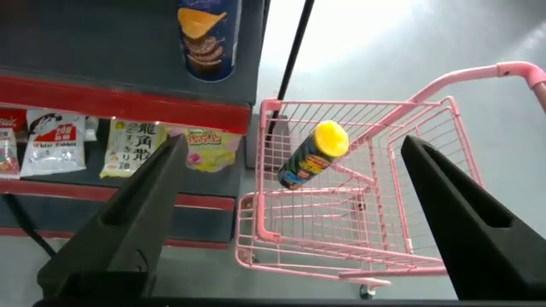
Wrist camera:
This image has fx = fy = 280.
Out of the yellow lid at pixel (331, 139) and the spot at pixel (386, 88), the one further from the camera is the spot at pixel (386, 88).
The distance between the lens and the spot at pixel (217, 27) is 27.7 centimeters.
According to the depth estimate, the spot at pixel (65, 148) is 67.0 centimeters from the camera.
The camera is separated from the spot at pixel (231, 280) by 111.1 centimeters.
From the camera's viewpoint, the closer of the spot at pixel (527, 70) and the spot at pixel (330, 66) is the spot at pixel (527, 70).
